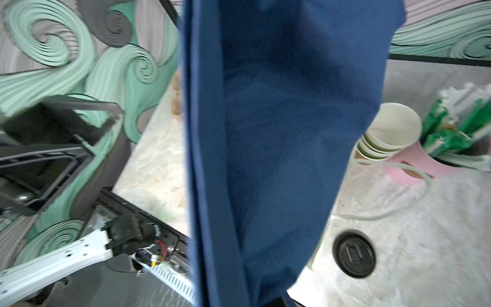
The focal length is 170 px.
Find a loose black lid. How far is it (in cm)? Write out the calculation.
Pixel: (353, 255)
Edges: (336, 264), (372, 245)
Size in the image = √((372 − 336)² + (264 − 245)²) = 41 px
True size ≈ 9.0 cm
Distance = focal length × true size ÷ size in the image = 170 × 9.0 ÷ 41 = 37.3 cm
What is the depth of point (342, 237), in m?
0.418
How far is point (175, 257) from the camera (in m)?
0.523
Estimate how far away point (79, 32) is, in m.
0.520
